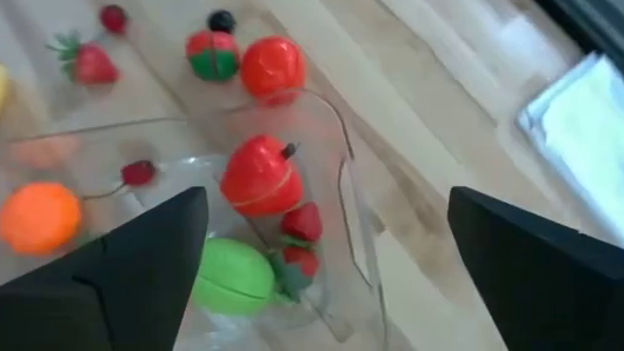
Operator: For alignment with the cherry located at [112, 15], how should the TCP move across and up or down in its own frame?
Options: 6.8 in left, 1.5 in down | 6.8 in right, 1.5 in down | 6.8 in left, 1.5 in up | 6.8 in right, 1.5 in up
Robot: 6.8 in left, 1.5 in up
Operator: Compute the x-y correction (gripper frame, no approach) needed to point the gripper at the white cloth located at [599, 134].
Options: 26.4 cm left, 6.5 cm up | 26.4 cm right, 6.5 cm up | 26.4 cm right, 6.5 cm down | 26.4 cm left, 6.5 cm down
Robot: 26.4 cm right, 6.5 cm down
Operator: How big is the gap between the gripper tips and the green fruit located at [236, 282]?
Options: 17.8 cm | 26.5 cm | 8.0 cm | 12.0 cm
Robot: 17.8 cm
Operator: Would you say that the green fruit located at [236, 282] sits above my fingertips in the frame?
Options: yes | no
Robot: no
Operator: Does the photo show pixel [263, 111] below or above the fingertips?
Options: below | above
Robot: above
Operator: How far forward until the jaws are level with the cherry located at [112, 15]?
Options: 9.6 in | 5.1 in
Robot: 9.6 in
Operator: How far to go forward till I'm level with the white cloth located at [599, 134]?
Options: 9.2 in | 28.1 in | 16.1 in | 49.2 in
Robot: 9.2 in
